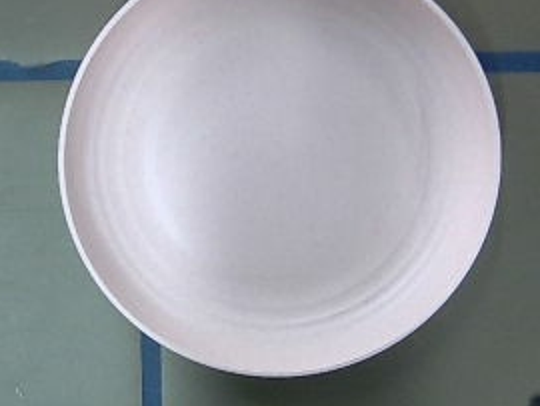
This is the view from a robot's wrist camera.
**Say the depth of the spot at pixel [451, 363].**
approx. 47.4 cm

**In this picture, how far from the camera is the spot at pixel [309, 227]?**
approx. 45.4 cm

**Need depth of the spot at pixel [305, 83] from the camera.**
approx. 44.2 cm

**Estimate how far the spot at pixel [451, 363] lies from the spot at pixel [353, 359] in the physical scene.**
approx. 5.7 cm

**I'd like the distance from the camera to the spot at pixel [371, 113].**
approx. 44.6 cm

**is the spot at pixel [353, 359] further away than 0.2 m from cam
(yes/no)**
yes

